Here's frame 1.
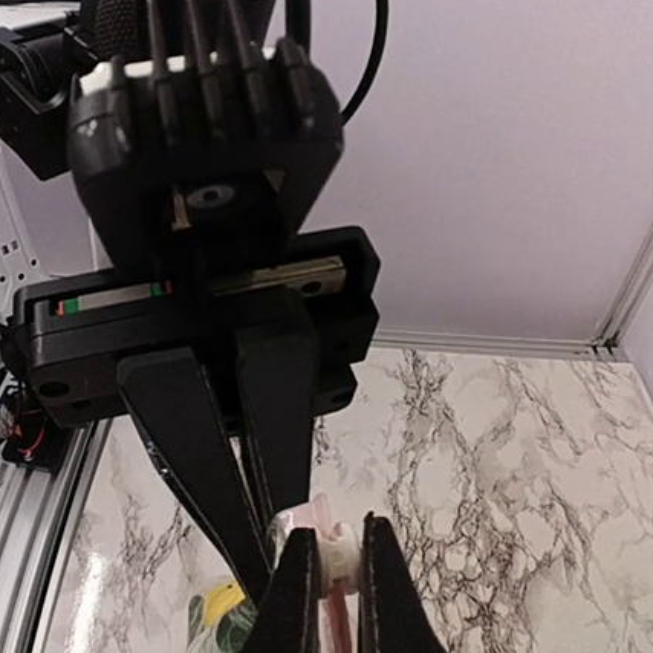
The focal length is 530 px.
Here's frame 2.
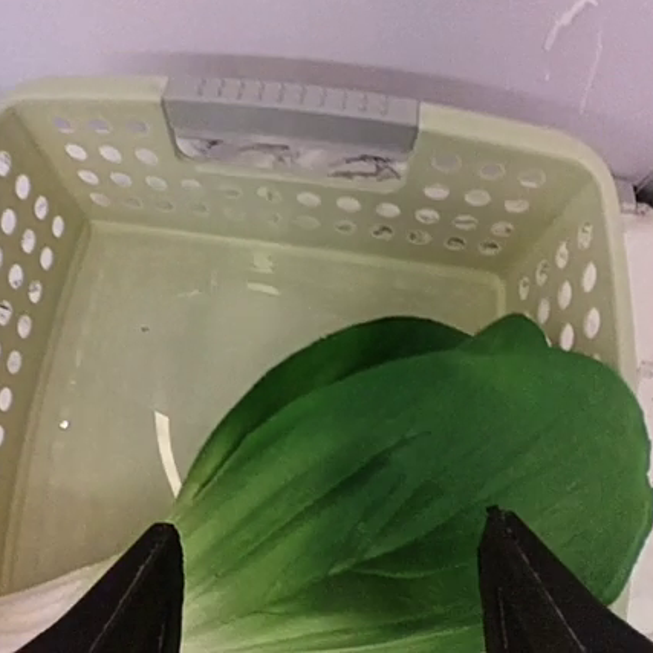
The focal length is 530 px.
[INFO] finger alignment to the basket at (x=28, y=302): Left 114 millimetres and up 0 millimetres
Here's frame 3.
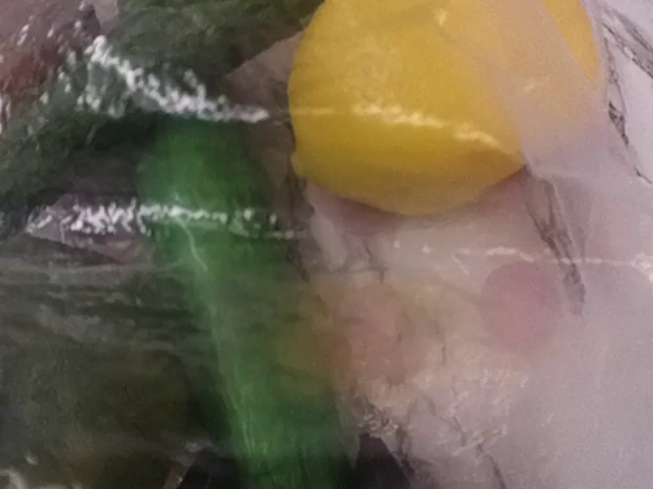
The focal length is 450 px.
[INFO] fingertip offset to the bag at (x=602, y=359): Right 90 millimetres, up 13 millimetres and forward 14 millimetres
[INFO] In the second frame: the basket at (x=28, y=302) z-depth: 184 millimetres
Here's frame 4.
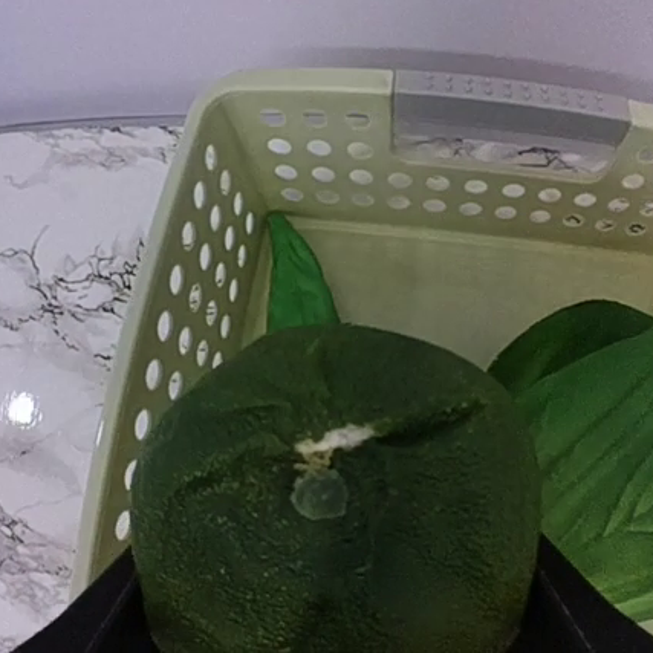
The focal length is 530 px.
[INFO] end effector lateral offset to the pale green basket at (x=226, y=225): Left 34 millimetres
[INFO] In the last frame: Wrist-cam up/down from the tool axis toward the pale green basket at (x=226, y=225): Up
